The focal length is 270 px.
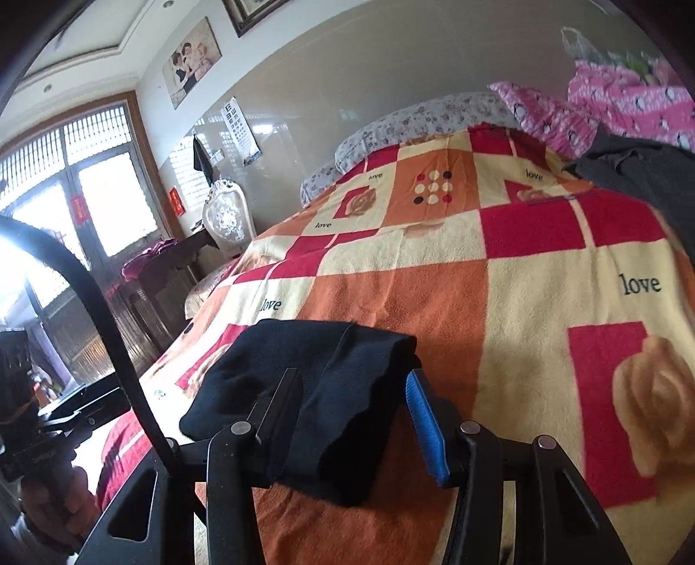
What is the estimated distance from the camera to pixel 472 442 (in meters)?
0.07

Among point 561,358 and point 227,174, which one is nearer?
point 561,358

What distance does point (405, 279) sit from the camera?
1.039 ft

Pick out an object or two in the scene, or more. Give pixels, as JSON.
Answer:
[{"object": "pants", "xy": [313, 383]}, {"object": "cable", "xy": [109, 339]}]

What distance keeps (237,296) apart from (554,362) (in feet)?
1.73

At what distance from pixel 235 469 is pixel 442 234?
0.33m

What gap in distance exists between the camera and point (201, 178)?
1785mm

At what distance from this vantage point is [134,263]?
50.28 inches

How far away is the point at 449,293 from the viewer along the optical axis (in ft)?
0.89

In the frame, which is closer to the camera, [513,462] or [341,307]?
[513,462]

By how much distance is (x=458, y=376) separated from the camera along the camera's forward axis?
0.19 meters

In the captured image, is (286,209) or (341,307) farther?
(286,209)

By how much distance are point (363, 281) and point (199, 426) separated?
0.26m

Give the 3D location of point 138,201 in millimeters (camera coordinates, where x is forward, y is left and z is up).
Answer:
(1844, 2043, 1045)

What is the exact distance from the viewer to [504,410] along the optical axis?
0.487 ft

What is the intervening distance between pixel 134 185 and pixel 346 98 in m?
2.20

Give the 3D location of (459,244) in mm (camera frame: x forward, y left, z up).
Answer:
(298, -133, 78)

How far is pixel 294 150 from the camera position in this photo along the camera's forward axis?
1.38 metres
